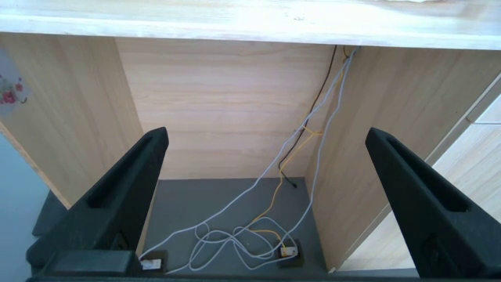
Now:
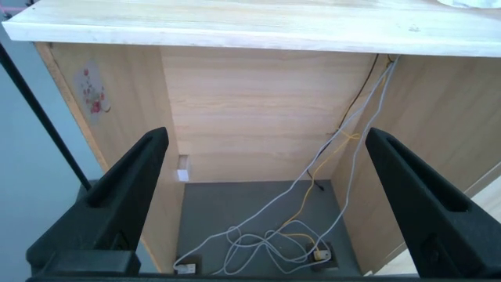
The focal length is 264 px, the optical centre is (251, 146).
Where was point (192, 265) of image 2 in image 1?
[158, 261]
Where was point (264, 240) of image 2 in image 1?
[232, 237]
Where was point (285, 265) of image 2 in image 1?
[250, 262]
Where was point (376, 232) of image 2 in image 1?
[338, 228]
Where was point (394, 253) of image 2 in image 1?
[352, 248]
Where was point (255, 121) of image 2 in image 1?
[220, 116]
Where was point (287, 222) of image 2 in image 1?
[257, 218]
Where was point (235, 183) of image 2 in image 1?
[207, 180]
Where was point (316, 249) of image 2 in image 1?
[282, 245]
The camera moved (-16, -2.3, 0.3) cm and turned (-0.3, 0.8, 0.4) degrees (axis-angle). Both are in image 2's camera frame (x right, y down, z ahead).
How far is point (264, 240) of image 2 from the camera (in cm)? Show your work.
Same point in image 1: (232, 237)
Lens distortion: small
Without the rotation = (232, 237) rotated by (0.3, -0.8, -0.4) degrees = (229, 236)
Disparity in x = 229 − 264 = -35 px
Pixels from centre = 229 − 251 = -22 px
Depth = (focal length × move right − pixels from centre × move ahead) / disparity = (264 × (-16) − (-22) × 0.3) / (-35) = (-4224 − (-6.6)) / (-35) = -4217.4 / (-35) = 120.5 cm
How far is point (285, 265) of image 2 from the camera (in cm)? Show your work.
Same point in image 1: (250, 262)
Lens distortion: small
Without the rotation = (250, 262) rotated by (0.3, -0.8, -0.4) degrees = (247, 260)
Disparity in x = 247 − 285 = -38 px
Pixels from centre = 247 − 251 = -4 px
Depth = (focal length × move right − pixels from centre × move ahead) / disparity = (264 × (-16) − (-4) × 0.3) / (-38) = (-4224 − (-1.2)) / (-38) = -4222.8 / (-38) = 111.1 cm
